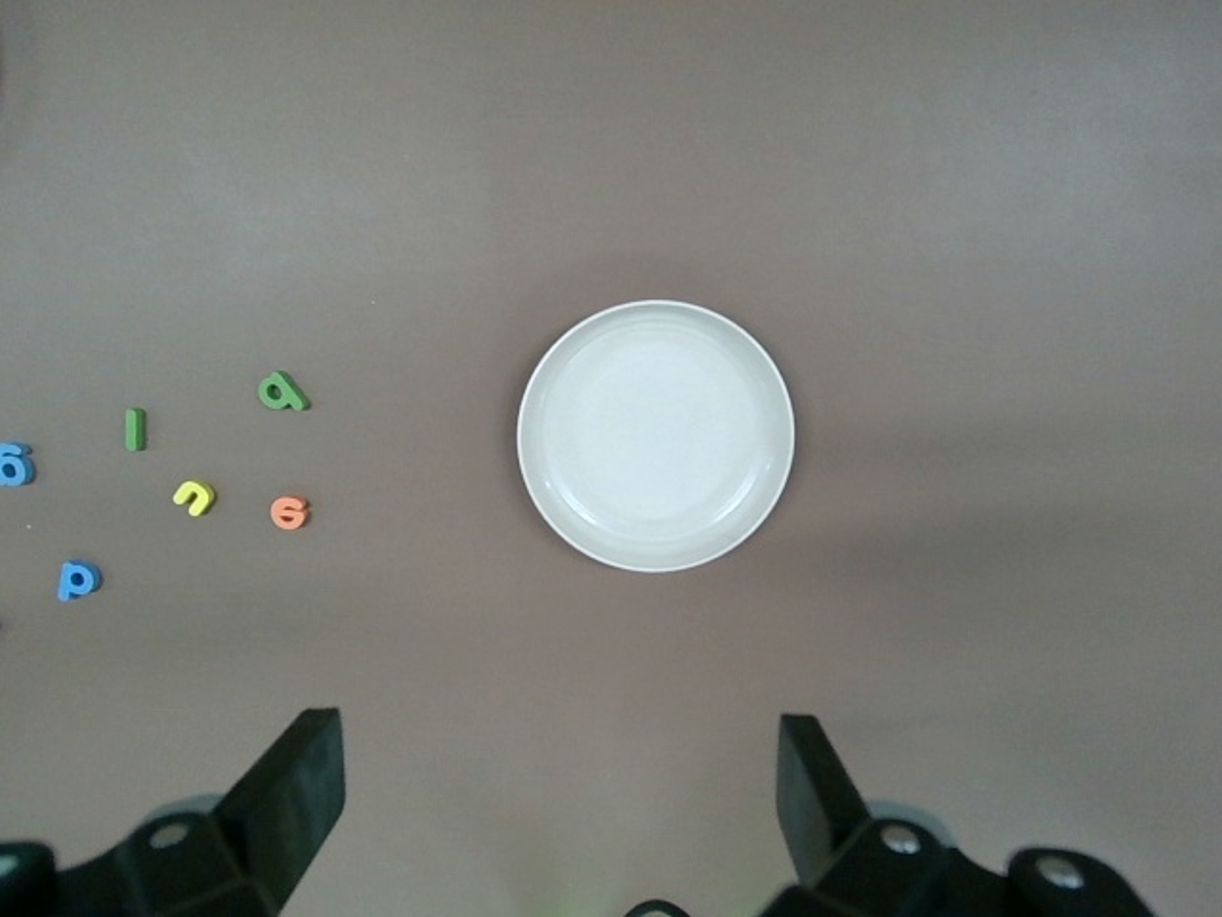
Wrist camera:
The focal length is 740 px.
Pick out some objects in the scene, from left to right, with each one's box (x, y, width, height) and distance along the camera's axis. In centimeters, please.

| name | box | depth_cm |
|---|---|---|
| blue letter | [0, 443, 36, 44] | 54.8 |
| blue letter | [57, 560, 46, 42] | 57.9 |
| orange letter | [271, 497, 38, 34] | 56.1 |
| white plate | [517, 300, 277, 271] | 55.0 |

